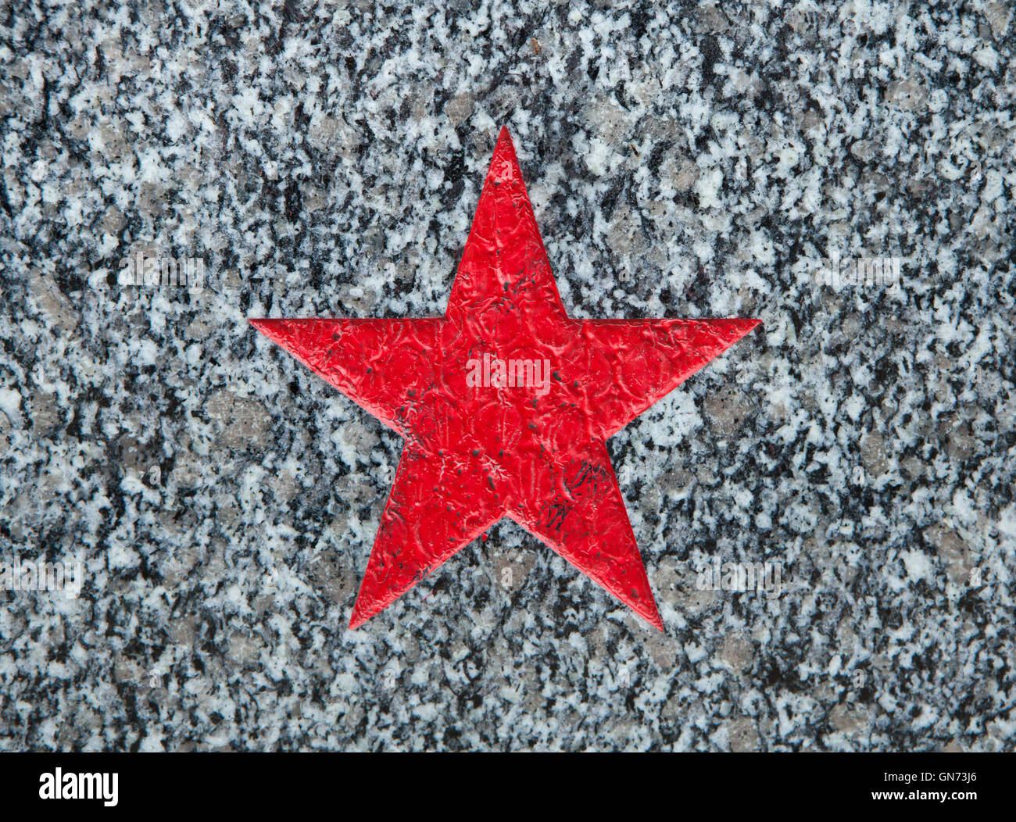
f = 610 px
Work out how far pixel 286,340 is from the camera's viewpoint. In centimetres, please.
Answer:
13.4 cm.
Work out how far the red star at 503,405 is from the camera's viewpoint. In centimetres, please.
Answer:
13.1 cm.
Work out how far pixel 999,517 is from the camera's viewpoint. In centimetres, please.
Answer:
13.6 cm.
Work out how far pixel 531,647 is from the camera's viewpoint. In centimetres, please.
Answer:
13.6 cm.
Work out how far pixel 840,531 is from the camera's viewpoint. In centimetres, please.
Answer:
13.6 cm.
